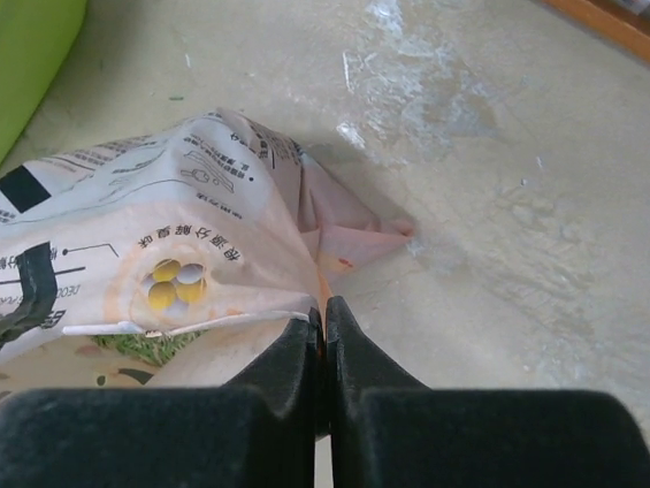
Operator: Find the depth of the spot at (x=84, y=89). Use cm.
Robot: 34.6 cm.
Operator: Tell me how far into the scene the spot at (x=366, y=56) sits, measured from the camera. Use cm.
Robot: 27.0 cm.
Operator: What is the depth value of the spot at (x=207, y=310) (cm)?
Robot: 14.6 cm.
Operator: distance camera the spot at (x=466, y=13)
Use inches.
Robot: 9.7 in.
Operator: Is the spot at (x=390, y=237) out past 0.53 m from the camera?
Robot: No.
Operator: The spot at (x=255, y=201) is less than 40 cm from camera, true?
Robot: Yes.
